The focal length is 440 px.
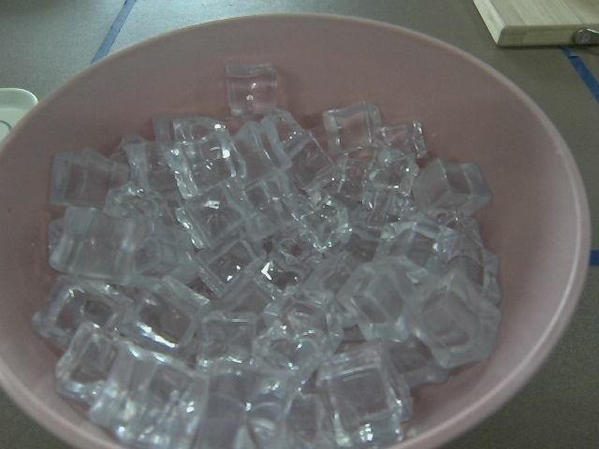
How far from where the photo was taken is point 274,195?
19.2 cm

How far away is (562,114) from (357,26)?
19.4cm

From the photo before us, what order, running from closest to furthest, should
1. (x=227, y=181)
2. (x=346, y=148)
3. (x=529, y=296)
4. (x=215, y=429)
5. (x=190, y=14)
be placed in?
(x=215, y=429)
(x=529, y=296)
(x=227, y=181)
(x=346, y=148)
(x=190, y=14)

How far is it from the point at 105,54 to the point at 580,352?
41.0cm

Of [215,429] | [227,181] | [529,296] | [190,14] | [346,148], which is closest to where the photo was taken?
[215,429]

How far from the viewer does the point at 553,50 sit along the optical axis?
1.192 ft

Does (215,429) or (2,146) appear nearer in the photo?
(215,429)

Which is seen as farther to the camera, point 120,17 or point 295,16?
point 120,17

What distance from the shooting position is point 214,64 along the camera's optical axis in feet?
0.71

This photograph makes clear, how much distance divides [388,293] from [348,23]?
132 millimetres

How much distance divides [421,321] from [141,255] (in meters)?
0.10

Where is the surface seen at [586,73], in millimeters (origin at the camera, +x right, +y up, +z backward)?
(226, 122, -342)

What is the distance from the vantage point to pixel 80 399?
0.10 metres

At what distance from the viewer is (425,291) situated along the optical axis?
0.15m

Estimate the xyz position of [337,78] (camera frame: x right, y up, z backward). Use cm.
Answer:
(1.9, 7.6, -22.3)

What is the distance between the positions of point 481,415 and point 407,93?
15.8 cm

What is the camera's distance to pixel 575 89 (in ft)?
1.08

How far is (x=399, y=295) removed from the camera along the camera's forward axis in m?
0.15

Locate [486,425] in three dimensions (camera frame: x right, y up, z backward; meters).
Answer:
(0.080, -0.085, -0.186)

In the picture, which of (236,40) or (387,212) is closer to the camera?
(387,212)

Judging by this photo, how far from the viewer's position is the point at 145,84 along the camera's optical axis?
0.662ft

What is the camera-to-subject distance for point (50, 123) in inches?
6.69

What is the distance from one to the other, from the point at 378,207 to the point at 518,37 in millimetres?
270
